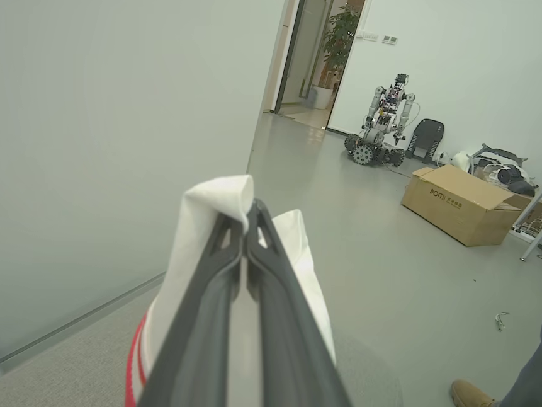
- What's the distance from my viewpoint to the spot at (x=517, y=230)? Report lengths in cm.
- 253 cm
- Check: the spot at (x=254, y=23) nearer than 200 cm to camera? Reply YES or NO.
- YES
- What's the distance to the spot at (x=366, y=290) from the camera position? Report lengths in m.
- 1.49 m
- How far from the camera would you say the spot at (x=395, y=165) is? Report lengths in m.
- 3.58 m
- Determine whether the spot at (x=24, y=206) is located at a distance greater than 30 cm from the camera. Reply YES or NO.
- YES
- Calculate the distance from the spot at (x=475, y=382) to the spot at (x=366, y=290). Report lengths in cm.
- 49 cm
